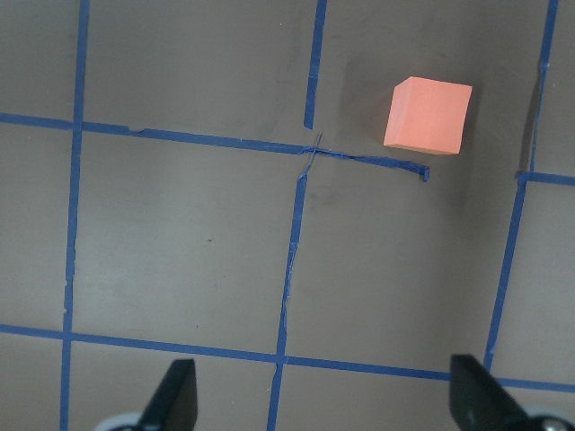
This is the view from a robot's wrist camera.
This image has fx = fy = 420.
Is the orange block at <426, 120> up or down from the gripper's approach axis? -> up
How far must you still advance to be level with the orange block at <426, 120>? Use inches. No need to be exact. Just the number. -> 9
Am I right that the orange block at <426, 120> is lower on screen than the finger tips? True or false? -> False
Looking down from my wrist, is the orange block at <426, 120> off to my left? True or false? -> False
